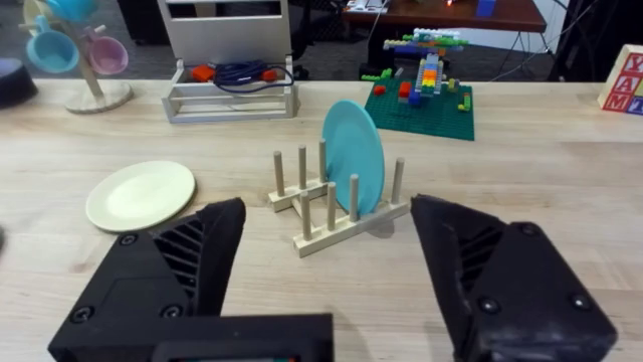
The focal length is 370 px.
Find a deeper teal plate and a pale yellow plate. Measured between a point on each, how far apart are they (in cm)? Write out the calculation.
Deeper teal plate: at (354, 144), depth ≈ 35.0 cm
Pale yellow plate: at (142, 195), depth ≈ 41.5 cm
Difference across the image ≈ 24.0 cm
Depth difference = 41.5 - 35.0 = 6.5 cm
Total distance = √(difference across the image² + depth difference²) = √(24.0² + 6.5²) = 24.9 cm
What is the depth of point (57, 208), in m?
0.407
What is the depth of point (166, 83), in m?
0.641
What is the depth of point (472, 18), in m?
1.217
